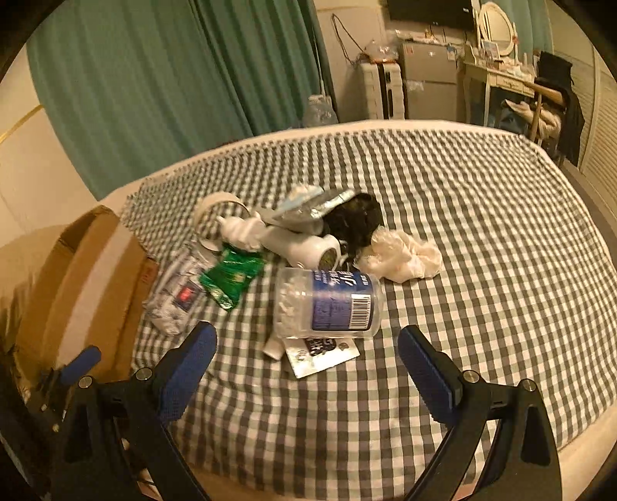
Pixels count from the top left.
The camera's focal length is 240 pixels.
If I drew a straight line from the surface at (208, 402) to the surface at (496, 244), how long would it be? I need it in centimeters. Answer: 38.2 cm
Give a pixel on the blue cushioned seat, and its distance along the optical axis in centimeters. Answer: not in this picture
Which is farther away in this picture, the surface at (188, 110) or the surface at (252, 399)? Answer: the surface at (188, 110)
Give a pixel on the black crinkled bag, and its distance along the optical axis in centimeters. Answer: (354, 221), 25.3 cm
How far into the scene is the crumpled white tissue, counting from the camera? I need it in centimeters. Answer: 21.8 cm
Check whether the green foil sachet lies at a greater depth than the surface at (290, 353). Reply YES or NO. Answer: YES
Where in the image can you see a blue label? Answer: (327, 306)
